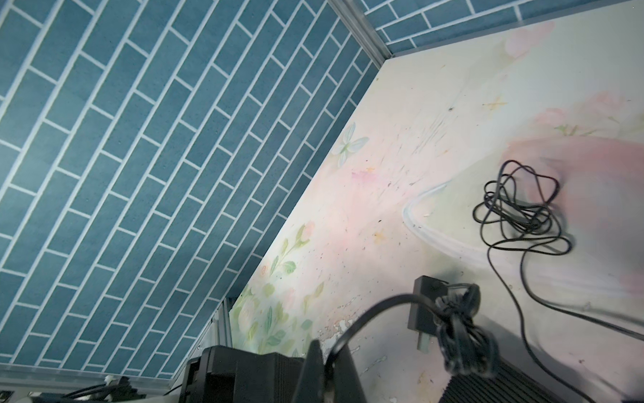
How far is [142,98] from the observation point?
478 mm

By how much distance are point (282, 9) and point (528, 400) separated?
0.67 meters

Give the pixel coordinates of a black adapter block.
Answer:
(421, 312)

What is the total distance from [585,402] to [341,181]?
0.41 meters

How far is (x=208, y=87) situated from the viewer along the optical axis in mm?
516

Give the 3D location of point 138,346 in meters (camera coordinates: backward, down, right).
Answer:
(-0.616, 0.350, -0.472)

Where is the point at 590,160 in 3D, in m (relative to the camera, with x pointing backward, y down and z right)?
(-0.213, -0.034, 0.241)

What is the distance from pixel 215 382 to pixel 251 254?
478 mm

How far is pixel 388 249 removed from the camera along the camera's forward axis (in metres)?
0.34

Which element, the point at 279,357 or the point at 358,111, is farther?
the point at 358,111

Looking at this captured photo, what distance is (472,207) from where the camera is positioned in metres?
0.27

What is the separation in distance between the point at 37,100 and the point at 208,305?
51.4cm

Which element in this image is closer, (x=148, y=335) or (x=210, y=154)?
(x=210, y=154)

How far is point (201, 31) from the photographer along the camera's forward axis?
1.594 ft

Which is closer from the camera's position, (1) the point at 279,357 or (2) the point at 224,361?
(1) the point at 279,357

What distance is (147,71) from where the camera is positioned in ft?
1.54

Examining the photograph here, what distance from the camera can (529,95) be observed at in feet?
0.93

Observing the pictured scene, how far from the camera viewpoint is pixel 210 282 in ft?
2.11
